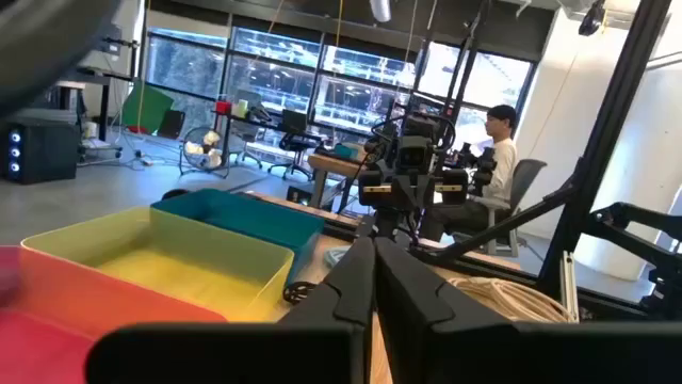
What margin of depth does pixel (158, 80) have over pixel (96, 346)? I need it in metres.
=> 5.29
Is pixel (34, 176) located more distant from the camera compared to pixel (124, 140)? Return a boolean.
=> False
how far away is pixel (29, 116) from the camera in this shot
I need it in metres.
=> 3.00
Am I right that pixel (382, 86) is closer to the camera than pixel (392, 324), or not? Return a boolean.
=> False
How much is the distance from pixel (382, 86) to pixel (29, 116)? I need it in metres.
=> 3.95
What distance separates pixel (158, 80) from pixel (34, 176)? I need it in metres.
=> 2.94
